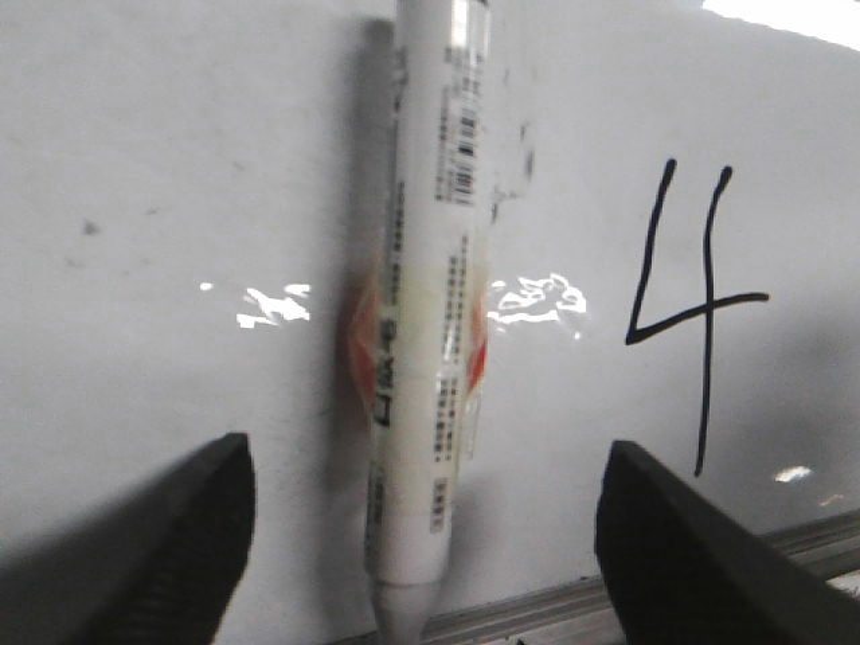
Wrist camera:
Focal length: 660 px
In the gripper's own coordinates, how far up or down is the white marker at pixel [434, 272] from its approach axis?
Go 4 centimeters up.

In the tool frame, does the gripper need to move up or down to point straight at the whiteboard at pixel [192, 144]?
Move up.

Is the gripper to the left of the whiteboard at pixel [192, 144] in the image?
no

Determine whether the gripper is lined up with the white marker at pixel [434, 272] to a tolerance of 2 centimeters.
no

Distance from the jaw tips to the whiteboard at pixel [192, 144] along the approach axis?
2 centimeters in the pointing direction.

